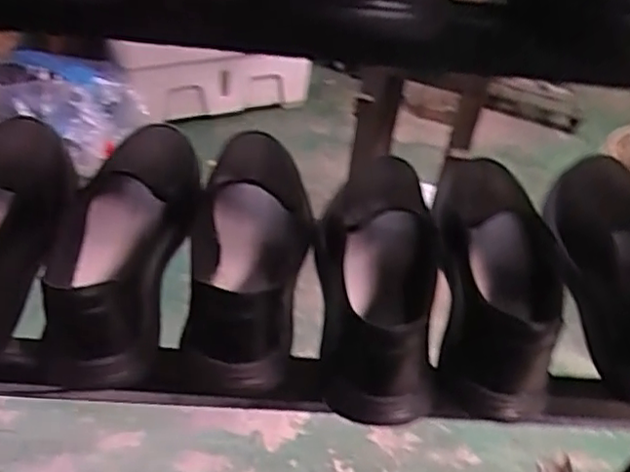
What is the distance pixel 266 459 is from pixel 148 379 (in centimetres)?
76.3

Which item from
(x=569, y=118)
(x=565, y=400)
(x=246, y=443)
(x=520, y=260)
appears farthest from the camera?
(x=569, y=118)

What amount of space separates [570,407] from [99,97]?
1460 millimetres

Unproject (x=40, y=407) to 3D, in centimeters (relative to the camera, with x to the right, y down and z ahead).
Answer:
(-51.1, 31.8, 118.4)

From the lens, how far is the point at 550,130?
2.17 metres

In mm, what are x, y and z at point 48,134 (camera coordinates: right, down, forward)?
(-257, -98, 612)

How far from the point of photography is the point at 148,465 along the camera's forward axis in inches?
45.30

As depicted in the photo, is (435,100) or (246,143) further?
(435,100)

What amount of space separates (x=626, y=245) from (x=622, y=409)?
5.38 inches

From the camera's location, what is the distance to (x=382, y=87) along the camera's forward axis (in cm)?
123.9

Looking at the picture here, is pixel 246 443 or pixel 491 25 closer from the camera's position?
pixel 491 25

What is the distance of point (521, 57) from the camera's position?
0.33 meters

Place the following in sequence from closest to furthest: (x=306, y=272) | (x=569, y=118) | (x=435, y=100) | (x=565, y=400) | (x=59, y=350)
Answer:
1. (x=59, y=350)
2. (x=565, y=400)
3. (x=306, y=272)
4. (x=435, y=100)
5. (x=569, y=118)

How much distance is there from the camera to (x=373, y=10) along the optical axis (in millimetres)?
235

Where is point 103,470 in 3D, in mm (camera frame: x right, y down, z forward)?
(-381, 424, 1150)

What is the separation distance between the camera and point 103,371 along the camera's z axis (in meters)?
0.46

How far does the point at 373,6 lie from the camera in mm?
234

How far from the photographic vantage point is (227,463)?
45.86 inches

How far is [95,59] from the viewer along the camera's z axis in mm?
1589

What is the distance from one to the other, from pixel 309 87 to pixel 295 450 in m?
1.40

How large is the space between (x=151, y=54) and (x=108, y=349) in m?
1.25

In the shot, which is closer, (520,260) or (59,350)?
(59,350)

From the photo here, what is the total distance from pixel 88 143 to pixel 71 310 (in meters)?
1.21
